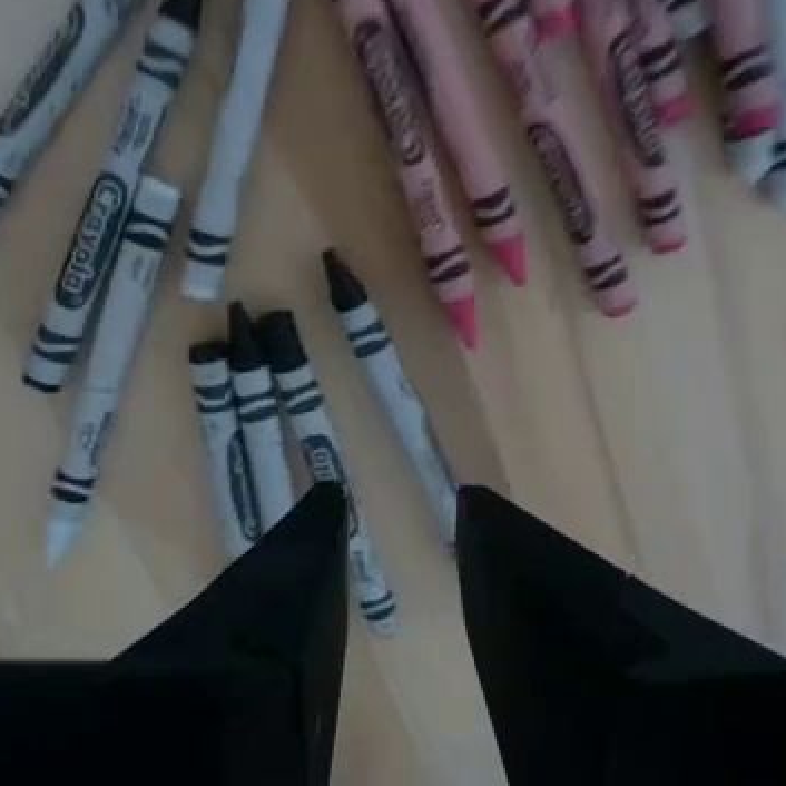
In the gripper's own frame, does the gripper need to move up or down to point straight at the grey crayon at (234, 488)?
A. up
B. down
B
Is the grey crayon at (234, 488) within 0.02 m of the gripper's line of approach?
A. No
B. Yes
A
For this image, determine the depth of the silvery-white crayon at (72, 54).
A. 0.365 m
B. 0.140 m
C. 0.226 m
B
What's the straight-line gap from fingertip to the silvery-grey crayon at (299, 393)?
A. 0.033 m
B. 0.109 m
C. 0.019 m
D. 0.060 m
D
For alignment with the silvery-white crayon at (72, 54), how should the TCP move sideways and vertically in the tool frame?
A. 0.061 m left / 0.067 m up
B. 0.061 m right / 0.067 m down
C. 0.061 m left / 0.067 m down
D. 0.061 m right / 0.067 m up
A
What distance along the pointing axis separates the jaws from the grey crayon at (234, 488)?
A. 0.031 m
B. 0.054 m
B
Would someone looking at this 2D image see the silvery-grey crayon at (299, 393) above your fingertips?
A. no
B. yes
B
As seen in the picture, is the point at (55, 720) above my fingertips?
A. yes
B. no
B
